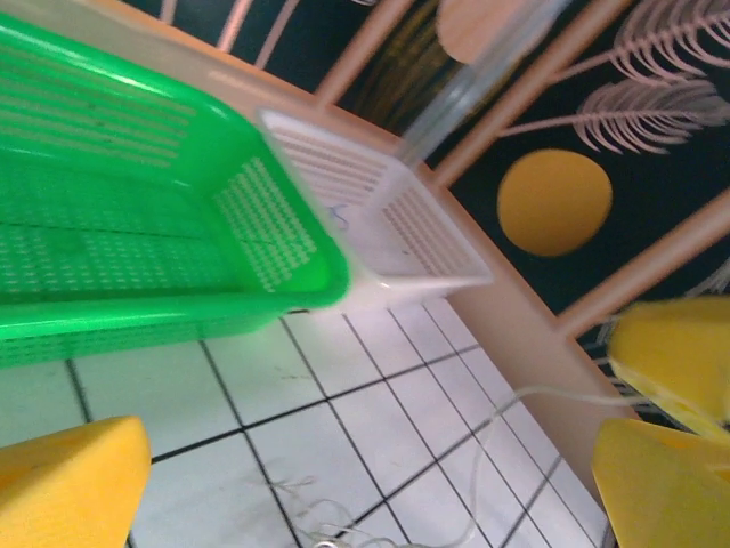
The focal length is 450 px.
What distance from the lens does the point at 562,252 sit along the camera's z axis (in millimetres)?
738

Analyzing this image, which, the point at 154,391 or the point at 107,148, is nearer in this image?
the point at 154,391

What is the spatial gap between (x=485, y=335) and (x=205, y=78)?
23.33 inches

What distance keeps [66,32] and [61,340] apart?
0.339m

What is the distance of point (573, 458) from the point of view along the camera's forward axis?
720mm

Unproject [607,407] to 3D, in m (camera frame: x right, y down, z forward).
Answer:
(0.378, 0.201, 0.691)

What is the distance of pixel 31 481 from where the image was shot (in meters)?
0.066

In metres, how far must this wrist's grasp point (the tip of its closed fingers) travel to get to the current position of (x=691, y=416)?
0.122

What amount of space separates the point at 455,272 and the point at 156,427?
19.59 inches

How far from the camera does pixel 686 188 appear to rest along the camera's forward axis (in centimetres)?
64.0

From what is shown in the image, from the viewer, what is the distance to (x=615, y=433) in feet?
0.286

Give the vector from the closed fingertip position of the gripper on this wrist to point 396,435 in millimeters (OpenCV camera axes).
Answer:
(32, 125, 358)

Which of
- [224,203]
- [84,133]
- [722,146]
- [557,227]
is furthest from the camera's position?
[557,227]

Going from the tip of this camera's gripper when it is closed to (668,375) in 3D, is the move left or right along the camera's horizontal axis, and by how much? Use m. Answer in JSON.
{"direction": "right", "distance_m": 0.100}

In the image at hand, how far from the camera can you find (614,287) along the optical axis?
2.277 feet

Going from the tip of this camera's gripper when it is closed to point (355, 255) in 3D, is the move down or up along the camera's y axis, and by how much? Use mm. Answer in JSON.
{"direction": "up", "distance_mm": 54}

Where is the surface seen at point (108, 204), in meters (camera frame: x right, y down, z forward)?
(-0.223, -0.063, 0.393)

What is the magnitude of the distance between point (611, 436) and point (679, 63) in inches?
30.12

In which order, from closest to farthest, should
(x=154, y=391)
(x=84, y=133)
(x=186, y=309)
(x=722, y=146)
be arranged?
(x=186, y=309), (x=154, y=391), (x=84, y=133), (x=722, y=146)

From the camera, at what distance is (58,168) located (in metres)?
0.381

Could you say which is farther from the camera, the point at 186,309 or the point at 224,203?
the point at 224,203

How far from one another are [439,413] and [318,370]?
175mm

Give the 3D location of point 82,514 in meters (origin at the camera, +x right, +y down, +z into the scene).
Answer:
(-0.046, 0.039, 0.074)

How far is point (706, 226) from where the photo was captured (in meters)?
0.626

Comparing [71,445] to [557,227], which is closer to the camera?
[71,445]

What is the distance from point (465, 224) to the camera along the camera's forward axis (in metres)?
0.836

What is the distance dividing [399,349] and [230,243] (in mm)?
243
